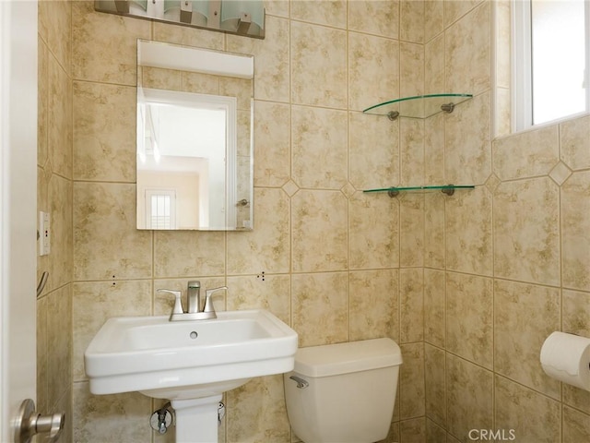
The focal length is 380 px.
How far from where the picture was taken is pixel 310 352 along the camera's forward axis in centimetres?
153

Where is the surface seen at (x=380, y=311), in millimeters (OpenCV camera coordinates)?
(385, 406, 1706)

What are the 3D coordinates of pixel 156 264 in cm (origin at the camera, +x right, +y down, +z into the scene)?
(-53, 16, 143)

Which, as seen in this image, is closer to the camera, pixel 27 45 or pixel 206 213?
pixel 27 45

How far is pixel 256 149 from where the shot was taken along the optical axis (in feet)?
5.06

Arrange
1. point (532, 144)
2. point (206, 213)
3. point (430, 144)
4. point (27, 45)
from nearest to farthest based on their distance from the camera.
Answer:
point (27, 45) < point (532, 144) < point (206, 213) < point (430, 144)

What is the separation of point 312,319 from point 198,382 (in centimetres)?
67

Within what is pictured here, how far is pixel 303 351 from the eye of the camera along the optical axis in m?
1.54

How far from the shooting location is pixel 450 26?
1.62 metres

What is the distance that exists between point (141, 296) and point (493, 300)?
1307 mm

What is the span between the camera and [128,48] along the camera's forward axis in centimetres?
141

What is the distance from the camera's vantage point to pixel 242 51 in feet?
5.04

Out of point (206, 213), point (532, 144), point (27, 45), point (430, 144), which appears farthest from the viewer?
point (430, 144)

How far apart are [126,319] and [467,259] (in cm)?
133

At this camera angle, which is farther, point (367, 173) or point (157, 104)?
point (367, 173)

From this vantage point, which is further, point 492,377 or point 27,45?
point 492,377

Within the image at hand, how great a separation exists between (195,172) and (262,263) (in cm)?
45

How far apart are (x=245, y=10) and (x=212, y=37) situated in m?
0.17

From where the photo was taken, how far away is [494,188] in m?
1.39

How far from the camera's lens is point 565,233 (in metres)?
1.14

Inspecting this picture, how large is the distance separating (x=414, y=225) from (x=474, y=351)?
584mm

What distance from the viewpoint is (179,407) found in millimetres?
1193

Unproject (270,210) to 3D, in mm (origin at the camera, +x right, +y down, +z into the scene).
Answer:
(-101, -44, 1555)
